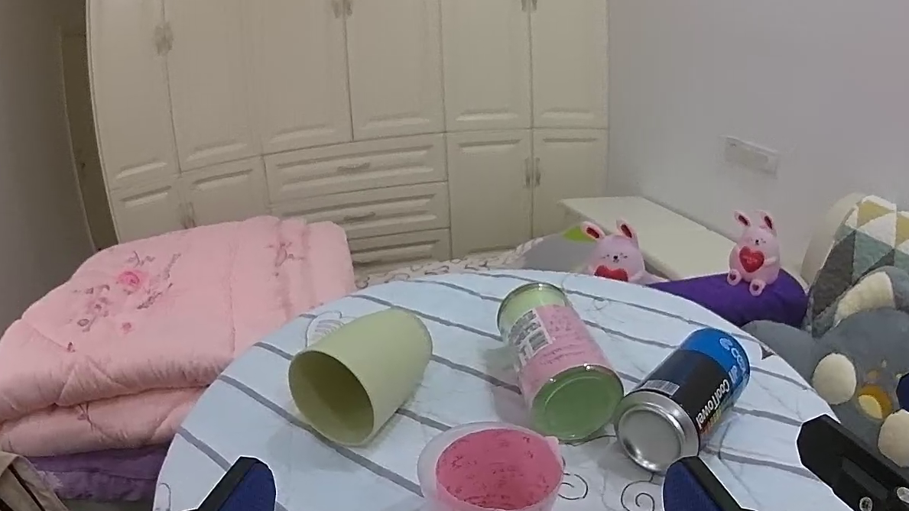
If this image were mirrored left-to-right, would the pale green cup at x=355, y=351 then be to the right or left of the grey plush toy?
right
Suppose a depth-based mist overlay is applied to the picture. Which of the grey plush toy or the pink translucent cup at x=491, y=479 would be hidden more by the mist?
the grey plush toy
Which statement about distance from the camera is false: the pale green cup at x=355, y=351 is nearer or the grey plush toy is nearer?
the grey plush toy is nearer
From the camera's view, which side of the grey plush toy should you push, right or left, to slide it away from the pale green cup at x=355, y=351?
left
